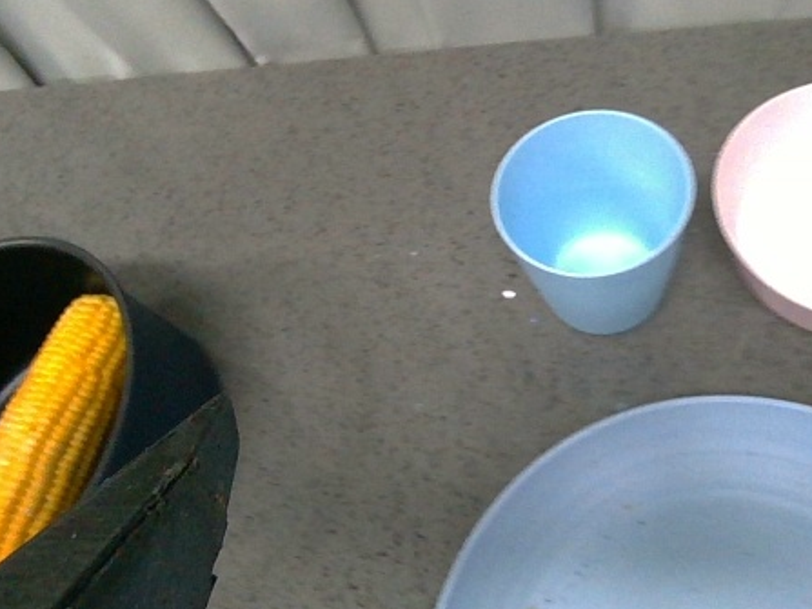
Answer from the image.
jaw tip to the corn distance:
31 cm
